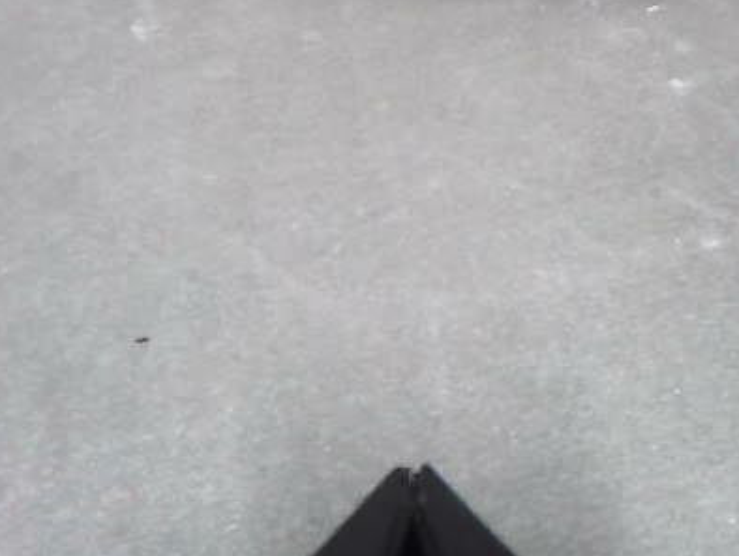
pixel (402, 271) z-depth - 25 centimetres.
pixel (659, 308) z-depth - 23 centimetres.
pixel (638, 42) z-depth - 32 centimetres.
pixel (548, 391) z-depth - 21 centimetres.
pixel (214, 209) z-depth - 29 centimetres.
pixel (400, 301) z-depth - 24 centimetres.
